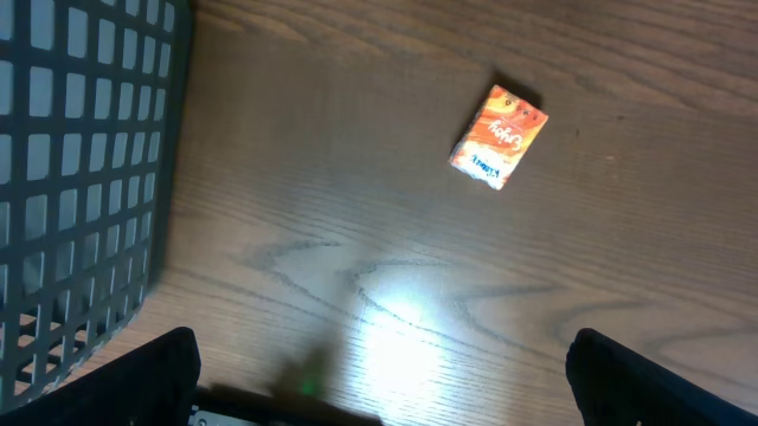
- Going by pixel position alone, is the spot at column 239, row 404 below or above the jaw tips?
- The spot at column 239, row 404 appears below the jaw tips in the picture.
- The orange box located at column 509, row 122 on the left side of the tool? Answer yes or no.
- No
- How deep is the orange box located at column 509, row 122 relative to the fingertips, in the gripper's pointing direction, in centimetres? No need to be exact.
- The forward offset of the orange box located at column 509, row 122 from the gripper's fingertips along the tool axis is 24 cm.
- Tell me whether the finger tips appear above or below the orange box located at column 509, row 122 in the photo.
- In the photo, the finger tips are below the orange box located at column 509, row 122.
